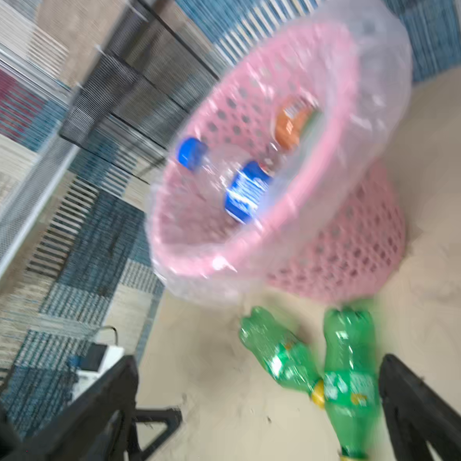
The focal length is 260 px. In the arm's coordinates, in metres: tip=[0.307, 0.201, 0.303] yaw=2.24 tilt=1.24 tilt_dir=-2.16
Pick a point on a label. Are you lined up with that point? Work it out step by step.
Label: at (349, 387)
Spot straight below the gripper: (439, 414)
Gap right in the picture ≈ -0.065 m
Gap up in the picture ≈ 0.024 m
Picture right, in the arm's axes = (cos(yaw), sin(yaw)) = (cos(2.24), sin(2.24)) = (-0.620, 0.784)
Picture up, in the arm's axes = (-sin(yaw), cos(yaw)) = (-0.784, -0.620)
Move = gap right × picture right + gap up × picture up = -0.065 × (-0.620, 0.784) + 0.024 × (-0.784, -0.620) = (0.021, -0.066) m
New position = tip + move = (0.307, 0.201) + (0.021, -0.066) = (0.328, 0.135) m
Distance to move = √(0.021² + (-0.066)²) = 0.069 m
Lined up (within 0.02 m)? 0.069 ≥ 0.02, so no
